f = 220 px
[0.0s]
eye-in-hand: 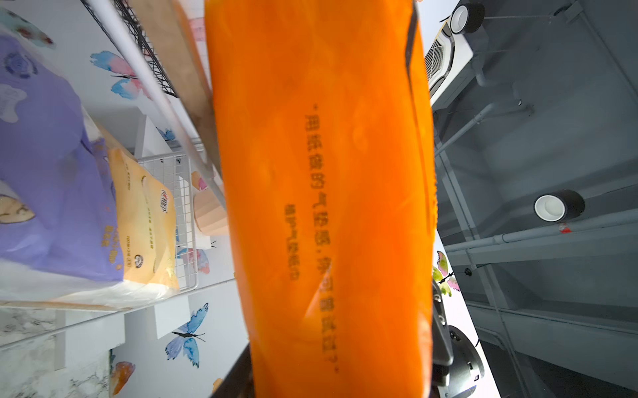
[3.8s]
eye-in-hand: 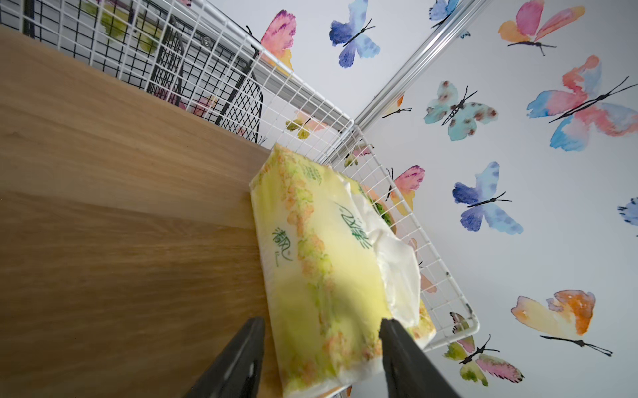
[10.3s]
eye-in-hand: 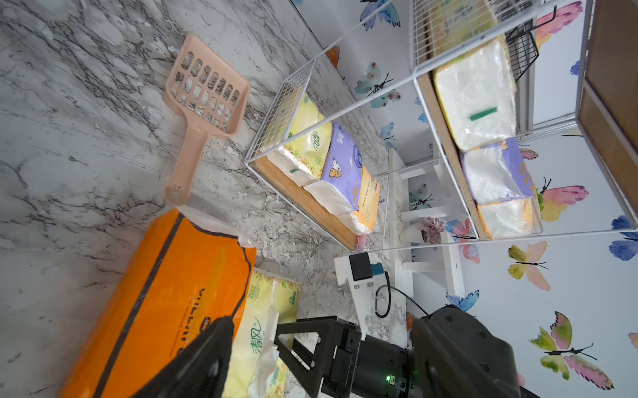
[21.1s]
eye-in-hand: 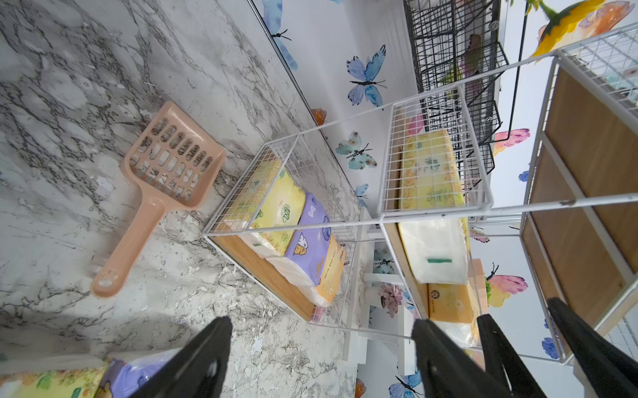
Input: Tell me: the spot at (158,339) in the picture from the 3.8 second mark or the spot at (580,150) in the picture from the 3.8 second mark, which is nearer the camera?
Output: the spot at (158,339) in the picture from the 3.8 second mark
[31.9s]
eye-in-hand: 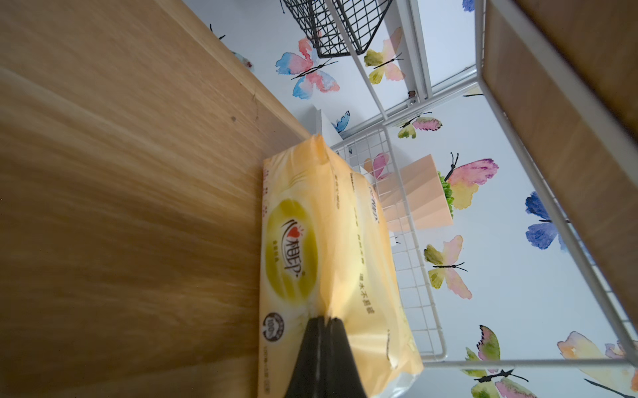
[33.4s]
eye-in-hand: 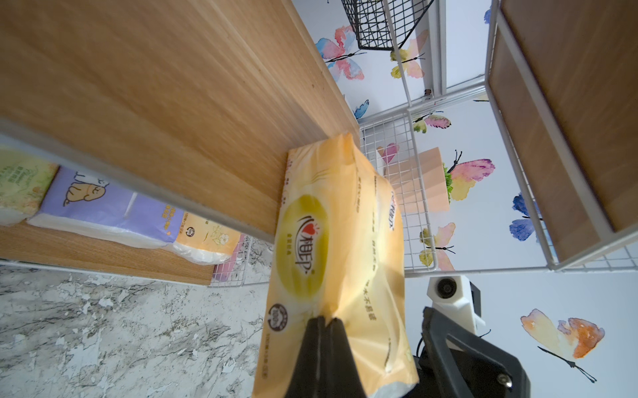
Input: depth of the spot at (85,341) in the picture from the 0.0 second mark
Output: 44.7 cm
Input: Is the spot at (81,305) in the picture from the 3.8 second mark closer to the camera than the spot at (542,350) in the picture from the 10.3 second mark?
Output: yes
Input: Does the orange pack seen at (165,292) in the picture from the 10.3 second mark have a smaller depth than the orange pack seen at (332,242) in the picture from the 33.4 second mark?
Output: no
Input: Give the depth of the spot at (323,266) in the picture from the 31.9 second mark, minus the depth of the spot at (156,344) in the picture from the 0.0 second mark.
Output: -48.3 cm
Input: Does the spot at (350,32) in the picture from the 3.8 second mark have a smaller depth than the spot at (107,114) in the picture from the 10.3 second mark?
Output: no
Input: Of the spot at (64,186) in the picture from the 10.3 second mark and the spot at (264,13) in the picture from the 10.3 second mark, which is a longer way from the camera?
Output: the spot at (264,13) in the picture from the 10.3 second mark
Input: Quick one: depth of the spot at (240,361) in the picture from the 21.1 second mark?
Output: 33.2 cm
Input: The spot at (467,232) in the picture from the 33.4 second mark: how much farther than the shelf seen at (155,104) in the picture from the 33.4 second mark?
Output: 46.7 cm
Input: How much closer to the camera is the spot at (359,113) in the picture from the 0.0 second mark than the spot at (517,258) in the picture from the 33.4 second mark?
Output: 44.0 cm
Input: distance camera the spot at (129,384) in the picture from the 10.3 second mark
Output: 14.7 cm
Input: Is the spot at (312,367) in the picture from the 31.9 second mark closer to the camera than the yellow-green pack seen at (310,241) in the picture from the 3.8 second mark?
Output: yes
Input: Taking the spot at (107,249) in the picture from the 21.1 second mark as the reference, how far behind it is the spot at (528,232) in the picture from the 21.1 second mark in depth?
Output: 16.0 cm
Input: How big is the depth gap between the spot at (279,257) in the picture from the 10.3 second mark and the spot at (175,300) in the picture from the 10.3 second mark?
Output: 17.5 cm
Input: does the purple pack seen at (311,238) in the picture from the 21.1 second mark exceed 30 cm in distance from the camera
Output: yes
